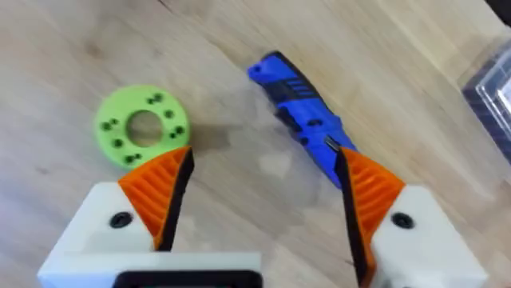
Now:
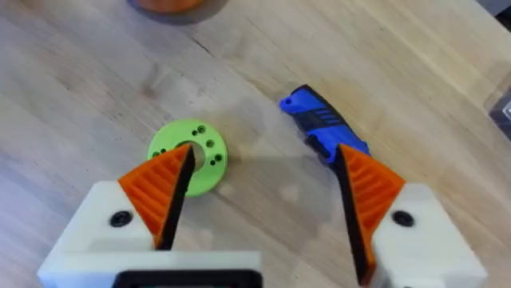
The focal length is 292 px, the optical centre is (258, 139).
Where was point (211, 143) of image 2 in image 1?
[170, 113]
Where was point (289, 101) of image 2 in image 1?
[258, 68]
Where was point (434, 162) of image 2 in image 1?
[406, 138]
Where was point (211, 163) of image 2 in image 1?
[171, 136]
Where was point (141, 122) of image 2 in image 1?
[86, 86]
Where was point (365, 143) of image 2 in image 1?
[338, 118]
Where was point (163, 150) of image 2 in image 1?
[113, 121]
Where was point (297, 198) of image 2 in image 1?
[264, 174]
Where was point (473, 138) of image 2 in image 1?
[445, 114]
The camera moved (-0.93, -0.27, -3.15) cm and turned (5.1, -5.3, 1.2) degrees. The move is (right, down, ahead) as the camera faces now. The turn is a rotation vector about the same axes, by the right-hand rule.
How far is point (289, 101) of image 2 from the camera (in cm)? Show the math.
In image 1: (258, 68)
Lens distortion: small
Without the rotation = (258, 68) rotated by (-5.1, 5.3, -1.2) degrees = (284, 95)
Disparity in y = 95 − 101 = -6 px, too small to triangulate
Depth ≈ 35.4 cm
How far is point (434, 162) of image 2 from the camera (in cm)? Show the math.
In image 1: (406, 138)
Lens distortion: small
Without the rotation = (406, 138) rotated by (-5.1, 5.3, -1.2) degrees = (443, 161)
Disparity in x = 443 − 434 = 9 px, too small to triangulate
Depth ≈ 40.7 cm
